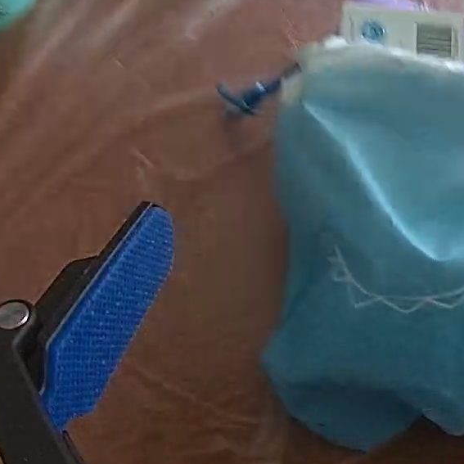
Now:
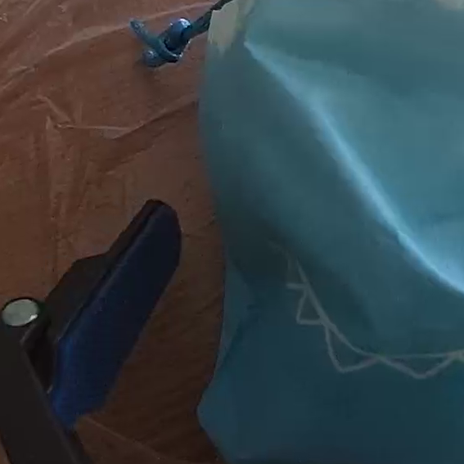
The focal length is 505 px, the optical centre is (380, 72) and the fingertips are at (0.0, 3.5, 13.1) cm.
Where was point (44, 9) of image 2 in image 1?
[129, 84]
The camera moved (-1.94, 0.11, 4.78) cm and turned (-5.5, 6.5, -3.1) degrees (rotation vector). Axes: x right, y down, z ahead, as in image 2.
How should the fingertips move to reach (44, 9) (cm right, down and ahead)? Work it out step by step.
In image 1: (129, 84)
Lens distortion: too large to triangulate
Depth: about 14.6 cm
Right of the camera: about -11.7 cm
Down from the camera: about -2.2 cm
From the fingertips = (right, down, depth) - fingertips = (-11.7, -2.2, 14.6) - (0.0, 3.5, 13.1) = (-11.7, -5.7, 1.5) cm
Would the fingertips close on that exact spot? no
